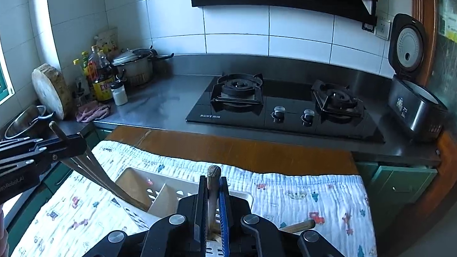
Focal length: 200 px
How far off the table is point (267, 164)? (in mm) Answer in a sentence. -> Point (267, 164) is 0 mm above the table.
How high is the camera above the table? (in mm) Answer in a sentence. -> The lens's height over the table is 348 mm.
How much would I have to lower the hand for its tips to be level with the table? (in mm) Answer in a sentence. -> To bring its tips level with the table, the hand must descend 244 mm.
